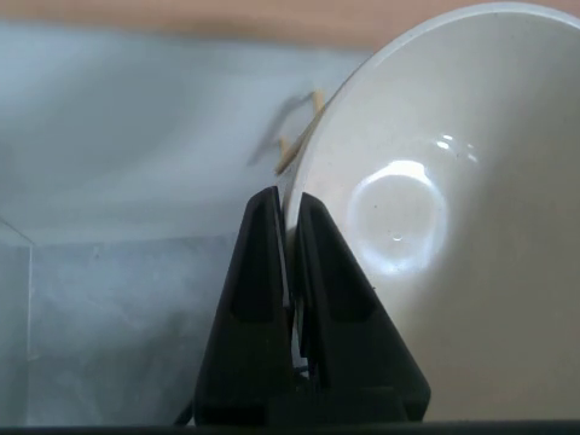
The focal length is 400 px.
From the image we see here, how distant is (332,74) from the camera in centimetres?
28.7

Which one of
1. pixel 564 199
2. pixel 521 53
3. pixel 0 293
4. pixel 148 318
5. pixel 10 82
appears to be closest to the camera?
pixel 521 53

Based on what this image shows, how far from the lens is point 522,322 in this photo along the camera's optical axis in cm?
17.0

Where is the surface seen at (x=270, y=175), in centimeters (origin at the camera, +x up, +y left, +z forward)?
(5.5, 2.7, 52.4)

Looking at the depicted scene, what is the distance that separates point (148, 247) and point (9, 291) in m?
0.30

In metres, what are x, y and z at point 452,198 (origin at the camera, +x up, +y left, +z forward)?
(0.008, -0.073, 0.184)

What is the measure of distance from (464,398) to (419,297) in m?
0.04

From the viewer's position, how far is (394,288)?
0.18 m

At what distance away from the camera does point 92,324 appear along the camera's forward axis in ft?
2.73

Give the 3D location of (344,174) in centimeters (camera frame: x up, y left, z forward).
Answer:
(1.7, -2.2, 15.9)

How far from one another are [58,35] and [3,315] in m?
0.65

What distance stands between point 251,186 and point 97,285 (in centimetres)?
51.7

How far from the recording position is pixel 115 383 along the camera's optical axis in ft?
2.69

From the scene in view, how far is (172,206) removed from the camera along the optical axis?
1.975 ft

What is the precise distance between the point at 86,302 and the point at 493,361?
0.87 m

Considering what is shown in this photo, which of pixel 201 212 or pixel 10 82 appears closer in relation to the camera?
pixel 10 82

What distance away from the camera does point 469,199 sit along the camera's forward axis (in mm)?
184

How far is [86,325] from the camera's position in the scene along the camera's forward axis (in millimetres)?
827

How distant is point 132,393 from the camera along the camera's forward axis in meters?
0.83

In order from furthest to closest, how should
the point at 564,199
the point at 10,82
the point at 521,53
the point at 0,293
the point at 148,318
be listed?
the point at 148,318
the point at 0,293
the point at 10,82
the point at 564,199
the point at 521,53

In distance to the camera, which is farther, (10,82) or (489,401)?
(10,82)

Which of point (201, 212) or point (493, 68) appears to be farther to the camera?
point (201, 212)

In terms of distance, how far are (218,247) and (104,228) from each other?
342mm
